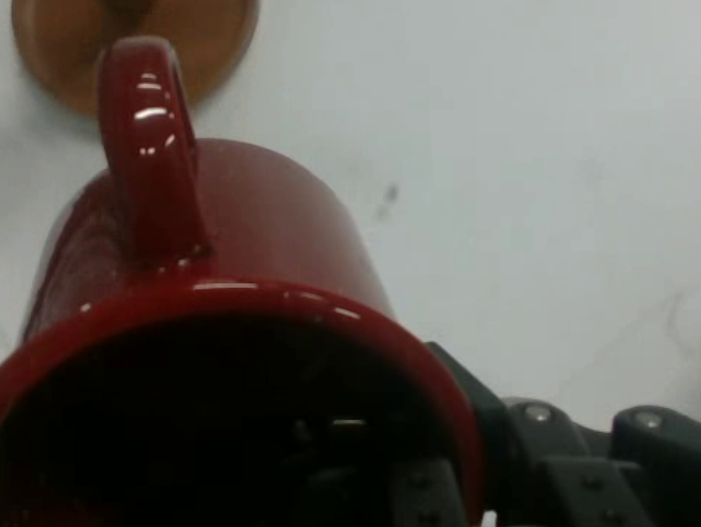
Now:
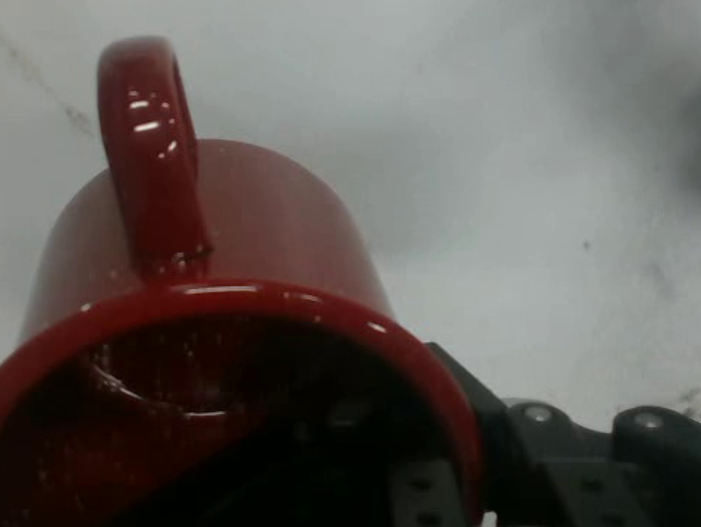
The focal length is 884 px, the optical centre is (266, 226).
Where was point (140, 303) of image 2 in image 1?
on the gripper
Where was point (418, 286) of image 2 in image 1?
out of view
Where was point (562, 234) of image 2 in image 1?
out of view
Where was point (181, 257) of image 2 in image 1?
moved
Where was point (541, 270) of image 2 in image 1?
out of view
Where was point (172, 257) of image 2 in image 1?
moved
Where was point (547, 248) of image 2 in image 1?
out of view
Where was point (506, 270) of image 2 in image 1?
out of view
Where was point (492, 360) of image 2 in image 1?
out of view
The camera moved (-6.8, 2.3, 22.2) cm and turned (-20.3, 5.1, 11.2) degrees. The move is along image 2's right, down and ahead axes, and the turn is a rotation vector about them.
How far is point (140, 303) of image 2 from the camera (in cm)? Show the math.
In image 1: it moves with the camera, so can't triangulate
Depth by eye ≈ 12.0 cm
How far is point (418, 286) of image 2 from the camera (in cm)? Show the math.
In image 1: out of view, so can't triangulate
Depth by eye ≈ 25.7 cm
